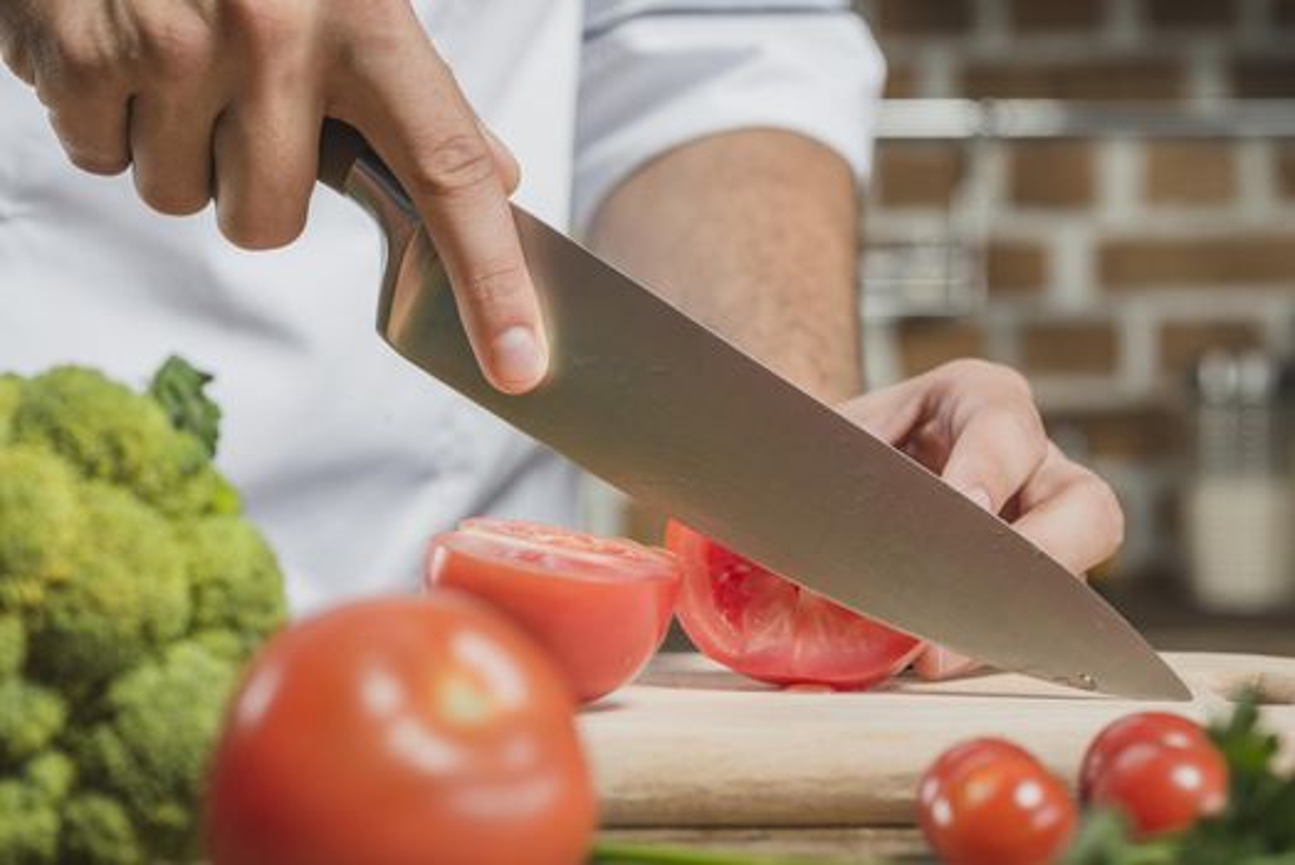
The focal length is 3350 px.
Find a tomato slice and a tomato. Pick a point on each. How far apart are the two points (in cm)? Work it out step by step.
Tomato slice: at (777, 624), depth: about 81.3 cm
Tomato: at (567, 594), depth: about 75.4 cm
Difference in the image plane: about 5.1 cm
Depth difference = 81.3 - 75.4 = 5.9 cm
Distance = sqrt(difference in the image plane^2 + depth difference^2) = sqrt(5.1^2 + 5.9^2) = 7.8 cm
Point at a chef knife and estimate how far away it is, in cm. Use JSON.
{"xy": [750, 455], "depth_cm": 78.4}
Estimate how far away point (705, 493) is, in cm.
79.3
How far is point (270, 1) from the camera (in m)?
0.720
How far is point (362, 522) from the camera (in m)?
0.933
